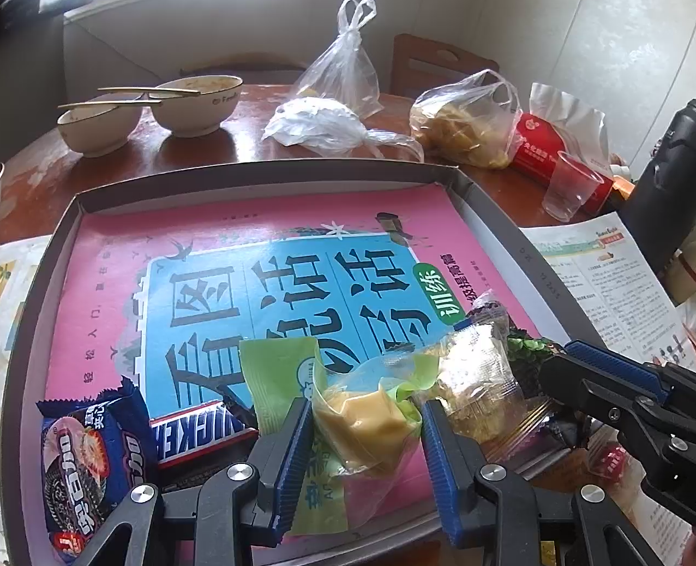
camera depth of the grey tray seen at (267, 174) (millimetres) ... 228
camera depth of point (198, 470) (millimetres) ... 96
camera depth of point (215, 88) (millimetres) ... 359
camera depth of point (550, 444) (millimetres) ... 117
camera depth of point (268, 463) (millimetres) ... 78
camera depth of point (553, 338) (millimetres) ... 185
